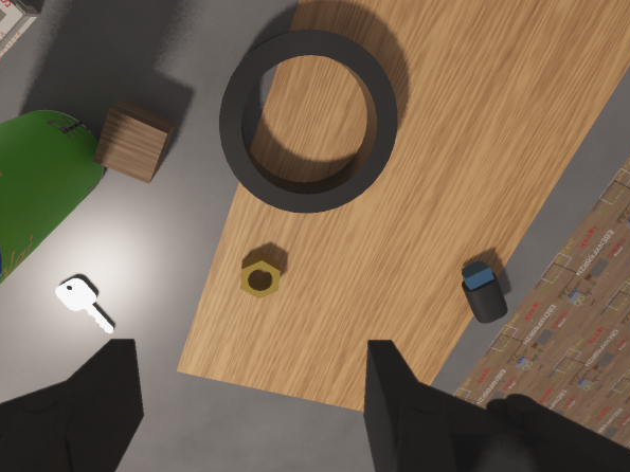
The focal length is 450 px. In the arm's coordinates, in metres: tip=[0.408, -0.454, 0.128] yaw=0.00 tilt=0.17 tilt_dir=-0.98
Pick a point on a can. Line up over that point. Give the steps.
Can: at (21, 191)
Spot straight below the gripper: (251, 164)
Gap right in the image: about -0.089 m
Gap up in the image: about 0.011 m (measured in the arm's xy plane; from this camera angle, the point appears below the landing spot)
Image right, in the arm's axes = (cos(yaw), sin(yaw)) = (cos(0.00), sin(0.00)) = (1.000, 0.000)
Image up, in the arm's axes = (-sin(yaw), cos(yaw)) = (0.000, 1.000)
Move = gap right * image right + gap up * image up = -0.089 * (1.000, 0.000) + 0.011 * (0.000, 1.000) = (-0.089, 0.011) m
New position = tip + move = (0.408, -0.454) + (-0.089, 0.011) = (0.319, -0.443) m
Distance to move = sqrt((-0.089)^2 + 0.011^2) = 0.090 m
Lined up before the move (within 0.02 m)? 0.090 >= 0.02, so no
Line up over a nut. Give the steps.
Nut: at (262, 285)
Spot straight below the gripper: (251, 164)
Gap right in the image: about 0.003 m
Gap up in the image: about -0.090 m
Image right, in the arm's axes = (cos(yaw), sin(yaw)) = (cos(0.00), sin(0.00)) = (1.000, 0.000)
Image up, in the arm's axes = (-sin(yaw), cos(yaw)) = (0.000, 1.000)
Move = gap right * image right + gap up * image up = 0.003 * (1.000, 0.000) + (-0.090) * (0.000, 1.000) = (0.003, -0.090) m
New position = tip + move = (0.408, -0.454) + (0.003, -0.090) = (0.411, -0.544) m
Distance to move = sqrt(0.003^2 + (-0.090)^2) = 0.090 m
Lined up before the move (within 0.02 m)? 0.090 >= 0.02, so no
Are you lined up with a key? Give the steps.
Key: at (83, 300)
Spot straight below the gripper: (251, 164)
Gap right in the image: about -0.119 m
Gap up in the image: about -0.097 m
Image right, in the arm's axes = (cos(yaw), sin(yaw)) = (cos(0.00), sin(0.00)) = (1.000, 0.000)
Image up, in the arm's axes = (-sin(yaw), cos(yaw)) = (0.000, 1.000)
Move = gap right * image right + gap up * image up = -0.119 * (1.000, 0.000) + (-0.097) * (0.000, 1.000) = (-0.119, -0.097) m
New position = tip + move = (0.408, -0.454) + (-0.119, -0.097) = (0.289, -0.551) m
Distance to move = sqrt((-0.119)^2 + (-0.097)^2) = 0.154 m
Lined up (within 0.02 m)? 0.154 >= 0.02, so no
